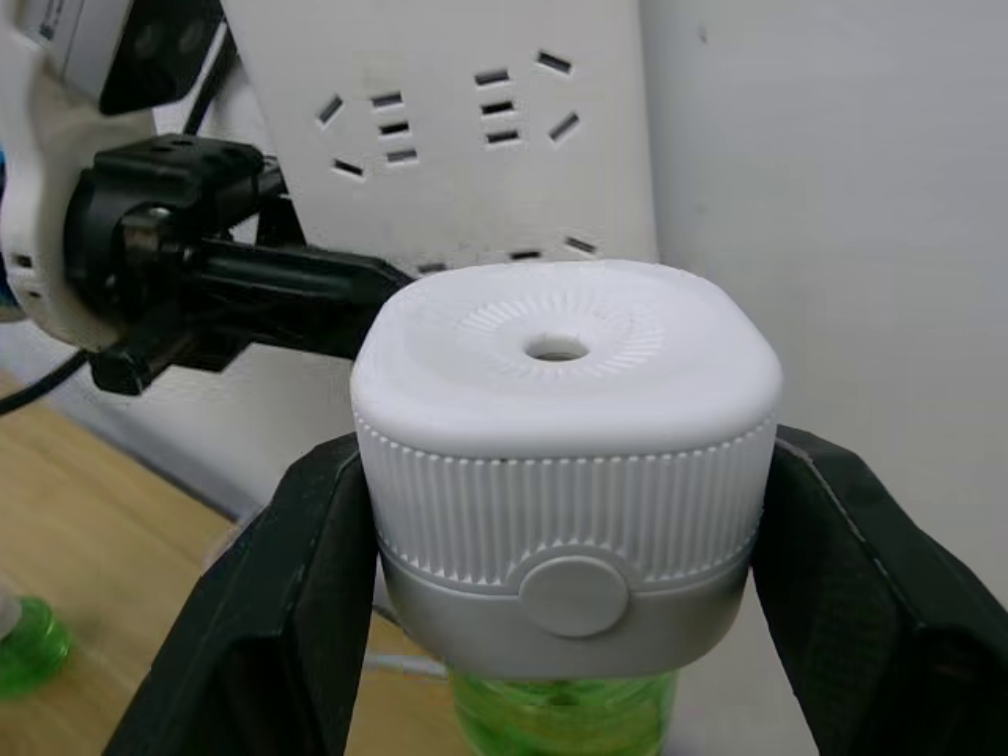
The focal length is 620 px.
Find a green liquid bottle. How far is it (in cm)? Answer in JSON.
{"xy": [563, 712], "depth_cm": 8.8}
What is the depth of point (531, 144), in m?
0.133
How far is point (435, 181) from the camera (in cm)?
14.0
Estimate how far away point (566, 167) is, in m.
0.135
